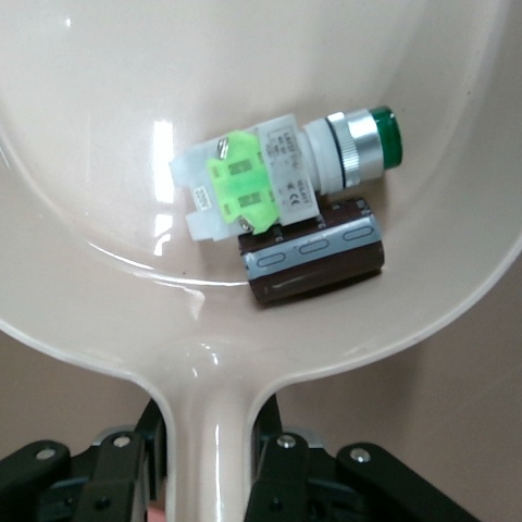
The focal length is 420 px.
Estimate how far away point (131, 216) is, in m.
0.189
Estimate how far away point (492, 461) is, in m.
0.330
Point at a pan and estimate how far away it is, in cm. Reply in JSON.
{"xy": [52, 163], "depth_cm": 18.0}
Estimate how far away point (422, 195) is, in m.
0.179
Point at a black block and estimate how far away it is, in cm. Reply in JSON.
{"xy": [314, 257], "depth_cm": 17.8}
